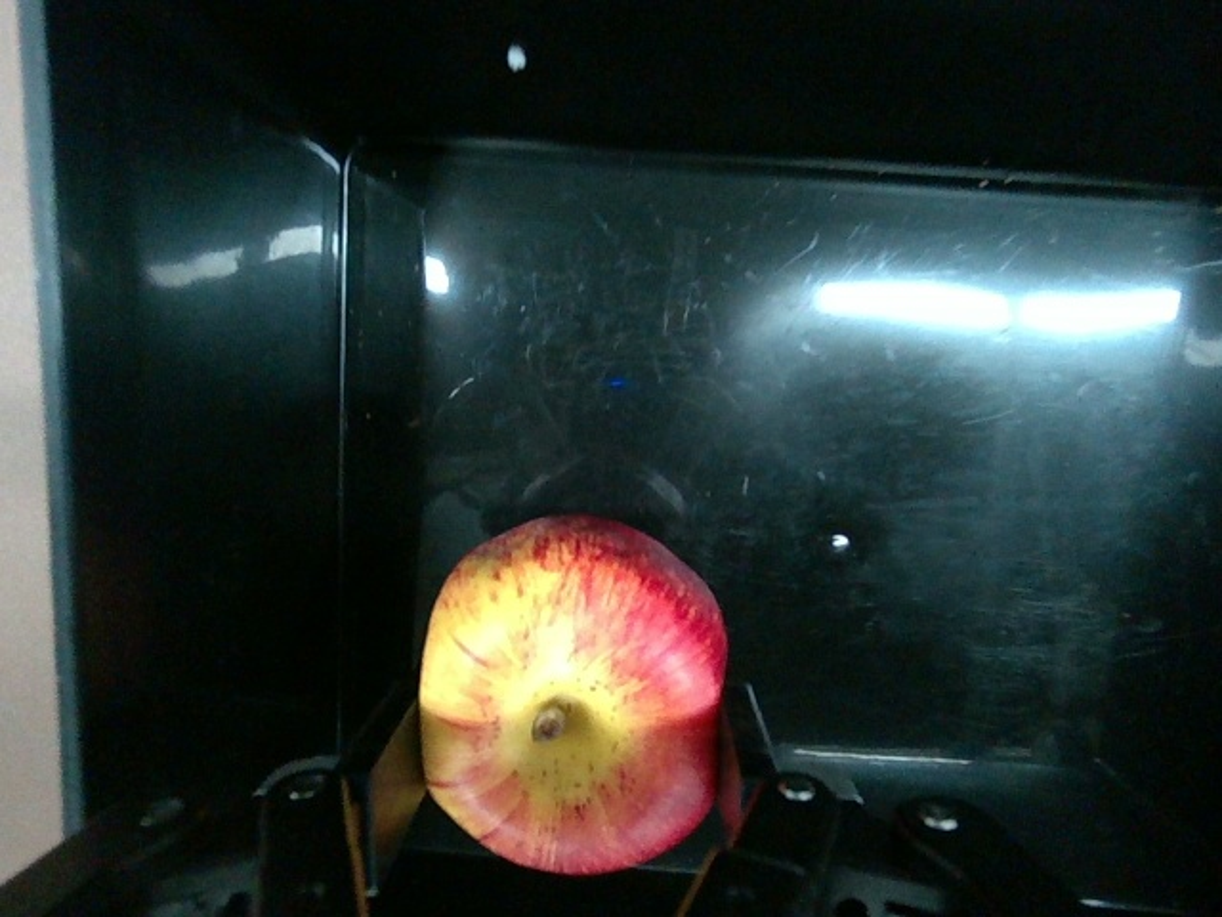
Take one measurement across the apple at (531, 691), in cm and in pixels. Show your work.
Real size: about 5.9 cm
Opposite edges: (420, 683), (719, 705)
Size in pixels = sqrt((719 - 420)^2 + (705 - 683)^2) = 300 px
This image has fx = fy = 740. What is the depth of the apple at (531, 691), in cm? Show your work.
Depth = focal length * real size / size in pixels = 740 * 5.9 / 300 = 14.6 cm
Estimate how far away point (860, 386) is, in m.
0.21
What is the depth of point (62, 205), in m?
0.12
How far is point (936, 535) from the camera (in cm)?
21.5
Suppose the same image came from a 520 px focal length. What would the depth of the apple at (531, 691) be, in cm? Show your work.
Depth = focal length * real size / size in pixels = 520 * 5.9 / 300 = 10.2 cm
